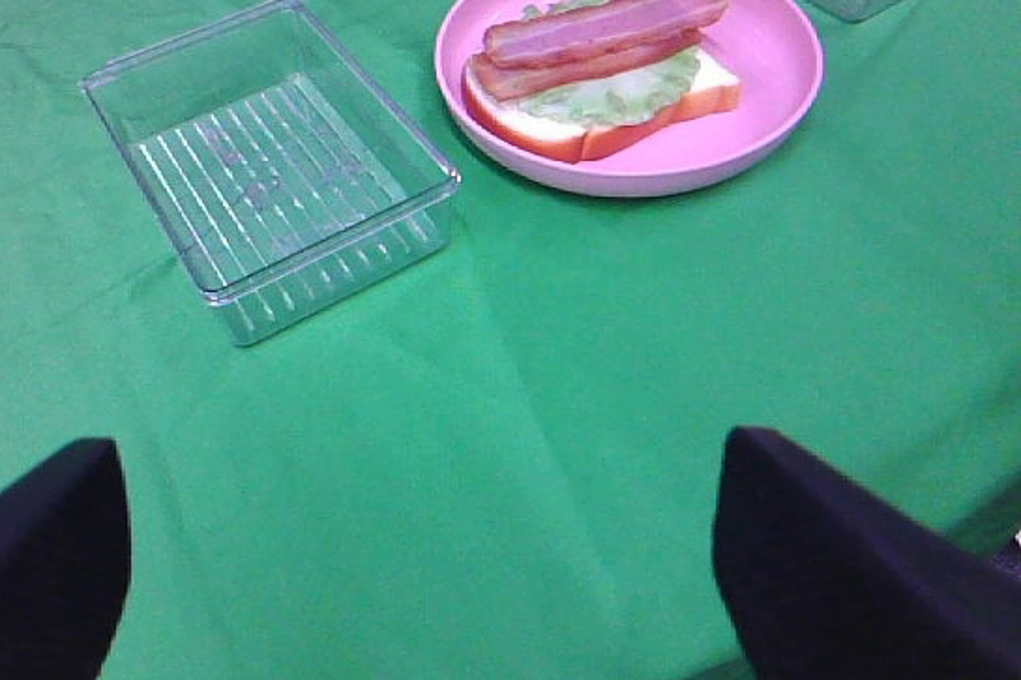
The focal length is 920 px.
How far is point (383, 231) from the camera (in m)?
0.431
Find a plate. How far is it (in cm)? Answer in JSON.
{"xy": [765, 38], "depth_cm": 53.9}
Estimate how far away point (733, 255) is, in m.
0.452
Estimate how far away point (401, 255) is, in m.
0.452
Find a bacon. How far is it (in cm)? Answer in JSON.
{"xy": [669, 6], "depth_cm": 52.8}
